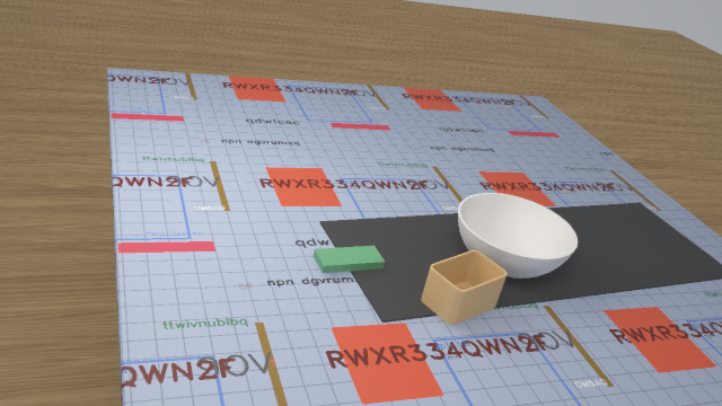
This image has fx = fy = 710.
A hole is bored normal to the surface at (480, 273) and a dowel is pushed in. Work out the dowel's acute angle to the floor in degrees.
0°.
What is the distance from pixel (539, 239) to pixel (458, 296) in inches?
9 inches.
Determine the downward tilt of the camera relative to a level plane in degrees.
29°.
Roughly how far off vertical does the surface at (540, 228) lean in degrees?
28°.
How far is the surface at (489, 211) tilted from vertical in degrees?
26°.
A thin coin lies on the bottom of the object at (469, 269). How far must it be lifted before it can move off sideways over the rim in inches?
2 inches.
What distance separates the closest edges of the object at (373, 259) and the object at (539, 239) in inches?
4 inches.
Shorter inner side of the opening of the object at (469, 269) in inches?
2 inches.
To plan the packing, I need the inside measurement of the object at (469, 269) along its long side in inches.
3 inches.
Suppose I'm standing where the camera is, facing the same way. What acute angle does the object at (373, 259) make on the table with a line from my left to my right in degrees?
22°.
